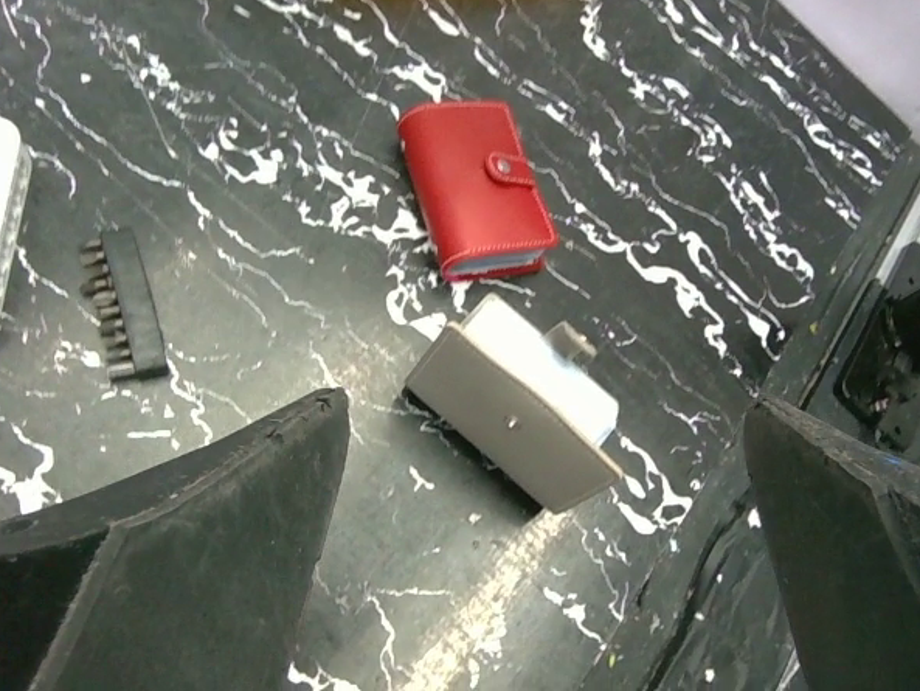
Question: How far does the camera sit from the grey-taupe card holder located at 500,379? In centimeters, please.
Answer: 30.5 cm

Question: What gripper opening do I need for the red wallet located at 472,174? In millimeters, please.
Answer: 71 mm

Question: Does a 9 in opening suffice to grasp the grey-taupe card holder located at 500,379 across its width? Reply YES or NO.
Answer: YES

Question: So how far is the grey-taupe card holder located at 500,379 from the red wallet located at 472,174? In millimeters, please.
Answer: 145 mm

